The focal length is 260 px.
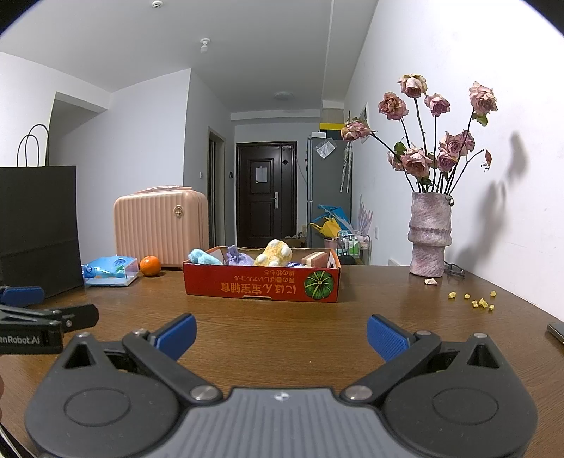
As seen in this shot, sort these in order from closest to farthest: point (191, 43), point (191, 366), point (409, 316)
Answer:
point (191, 366), point (409, 316), point (191, 43)

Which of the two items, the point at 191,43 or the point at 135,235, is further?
the point at 191,43

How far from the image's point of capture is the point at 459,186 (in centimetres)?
77.5

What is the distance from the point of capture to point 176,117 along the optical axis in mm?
2684

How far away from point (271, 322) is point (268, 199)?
472.0 cm

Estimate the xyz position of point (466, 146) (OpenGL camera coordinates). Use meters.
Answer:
(0.487, 0.287, -0.526)

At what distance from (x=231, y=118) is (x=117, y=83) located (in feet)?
7.761

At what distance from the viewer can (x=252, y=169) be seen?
16.060 feet

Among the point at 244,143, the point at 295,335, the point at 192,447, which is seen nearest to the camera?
the point at 192,447

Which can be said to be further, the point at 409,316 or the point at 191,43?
the point at 191,43

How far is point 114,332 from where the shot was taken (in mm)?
354

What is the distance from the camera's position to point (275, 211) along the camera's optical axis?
503.5 centimetres

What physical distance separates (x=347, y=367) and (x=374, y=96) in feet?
7.176

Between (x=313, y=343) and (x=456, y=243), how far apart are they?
2.542 ft

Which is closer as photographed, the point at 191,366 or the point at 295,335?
the point at 191,366

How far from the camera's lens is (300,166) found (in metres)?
4.822

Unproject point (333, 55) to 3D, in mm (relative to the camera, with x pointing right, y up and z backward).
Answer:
(545, 2141, -2184)

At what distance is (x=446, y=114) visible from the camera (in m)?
0.780

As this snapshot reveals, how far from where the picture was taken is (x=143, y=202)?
712 millimetres

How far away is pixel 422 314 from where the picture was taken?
0.436m

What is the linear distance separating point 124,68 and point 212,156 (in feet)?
6.799

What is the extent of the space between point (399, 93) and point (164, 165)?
2.643 meters

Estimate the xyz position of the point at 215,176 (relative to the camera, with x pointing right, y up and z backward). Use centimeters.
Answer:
(-111.8, 129.6, -416.1)
